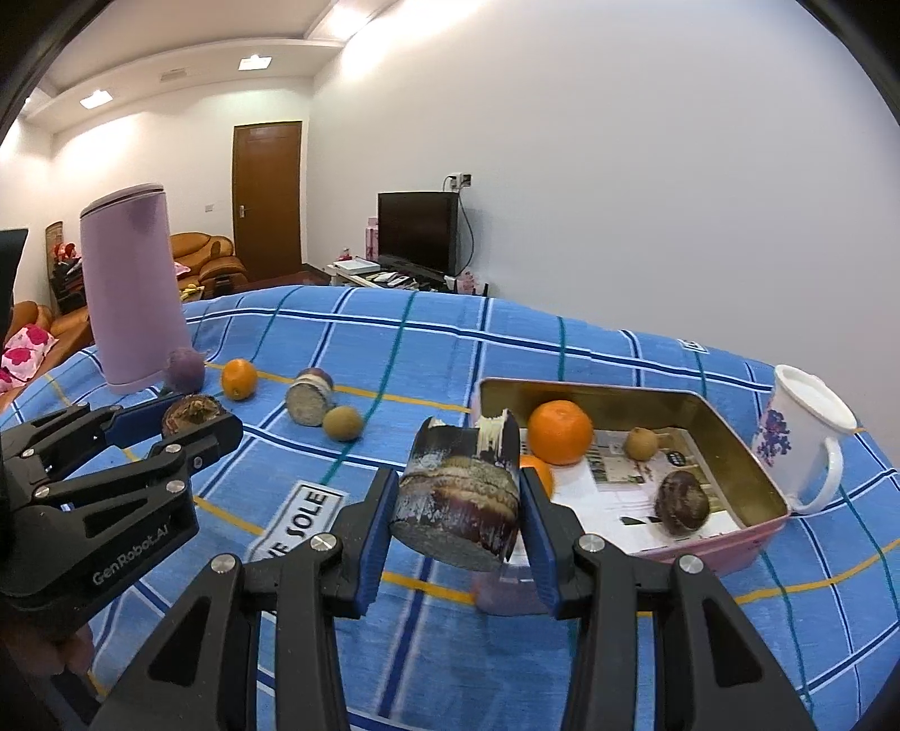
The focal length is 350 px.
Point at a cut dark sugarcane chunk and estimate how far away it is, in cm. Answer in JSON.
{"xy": [459, 495], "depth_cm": 9.1}
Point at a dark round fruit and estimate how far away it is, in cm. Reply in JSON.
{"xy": [681, 502], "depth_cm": 16.7}
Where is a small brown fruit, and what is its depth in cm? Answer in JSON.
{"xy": [643, 443], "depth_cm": 23.3}
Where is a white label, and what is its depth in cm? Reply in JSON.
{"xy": [298, 520], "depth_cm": 17.9}
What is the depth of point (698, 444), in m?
0.24
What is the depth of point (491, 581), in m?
0.13
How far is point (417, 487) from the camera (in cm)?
9.6
